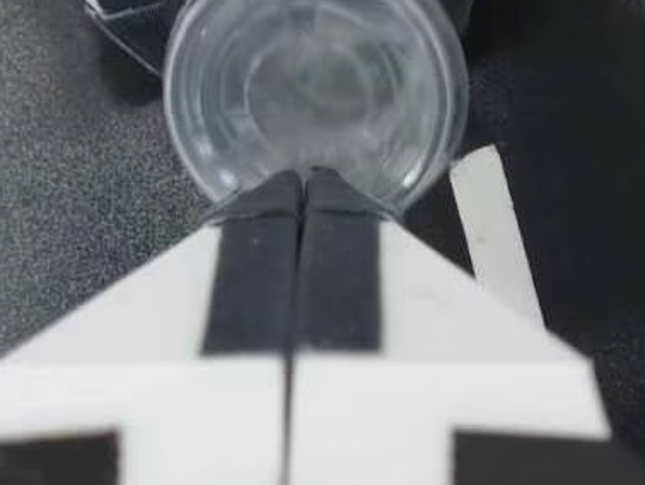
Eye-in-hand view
(1) what is distance between the point at (50, 178) and the point at (132, 12)
Options: 51 mm | 107 mm
Solution: 51 mm
(2) What's the camera's distance to the point at (58, 26)?
Options: 217 mm | 411 mm | 778 mm | 115 mm
Solution: 217 mm
(3) How far back from the lens is the point at (611, 204)?
Options: 350 mm | 183 mm | 96 mm
Solution: 183 mm
(4) So how far away from us is the point at (98, 120) in this picture?
Options: 100 mm | 211 mm
Solution: 211 mm
